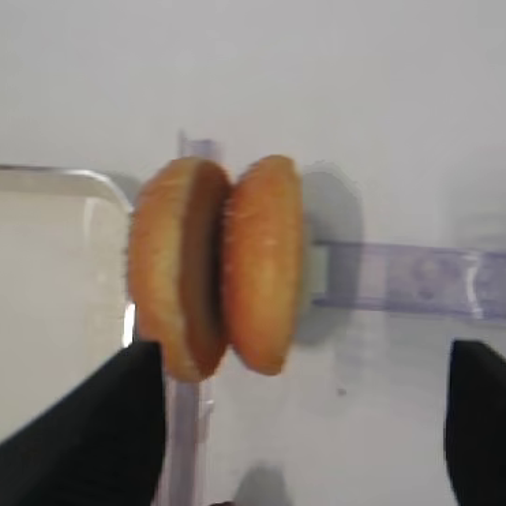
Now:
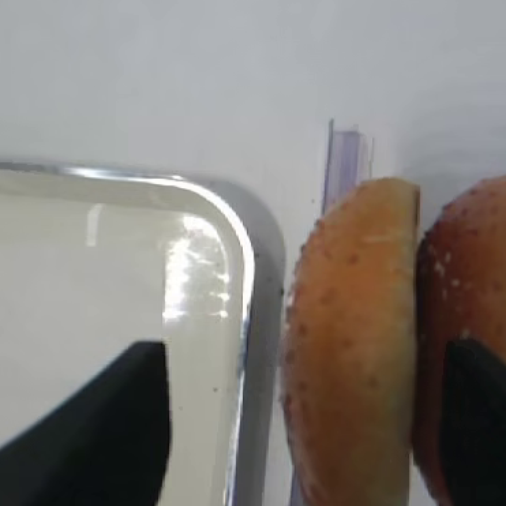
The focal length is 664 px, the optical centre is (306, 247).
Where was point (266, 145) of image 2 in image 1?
[153, 151]
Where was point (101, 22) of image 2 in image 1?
[44, 73]
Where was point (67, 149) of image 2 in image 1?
[20, 157]
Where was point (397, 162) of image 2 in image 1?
[240, 161]
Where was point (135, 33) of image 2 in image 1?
[66, 79]
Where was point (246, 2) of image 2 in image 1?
[139, 57]
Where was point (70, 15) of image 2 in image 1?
[23, 69]
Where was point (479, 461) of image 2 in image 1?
on the gripper
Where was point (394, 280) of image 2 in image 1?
[172, 202]
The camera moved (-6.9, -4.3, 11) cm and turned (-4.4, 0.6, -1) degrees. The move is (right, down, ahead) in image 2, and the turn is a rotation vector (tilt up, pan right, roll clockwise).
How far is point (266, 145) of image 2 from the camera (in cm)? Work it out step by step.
In image 1: (153, 151)
Lens distortion: small
Corrected for the turn = (153, 151) rotated by (4.4, -0.6, 1) degrees = (146, 95)
Shift in x = 146 - 266 = -120 px
Pixels from centre = 146 - 306 = -160 px
Depth = (focal length * move right - pixels from centre * move ahead) / shift = (664 * (-6.9) - (-160) * 11) / (-120) = (-4581.6 - (-1760)) / (-120) = -2821.6 / (-120) = 23.5 cm
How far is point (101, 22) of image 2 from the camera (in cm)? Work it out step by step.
In image 1: (44, 73)
Lens distortion: small
Corrected for the turn = (44, 73) rotated by (4.4, -0.6, 1) degrees = (33, 12)
Shift in x = 33 - 101 = -68 px
Pixels from centre = 33 - 306 = -273 px
Depth = (focal length * move right - pixels from centre * move ahead) / shift = (664 * (-6.9) - (-273) * 11) / (-68) = (-4581.6 - (-3003)) / (-68) = -1578.6 / (-68) = 23.2 cm
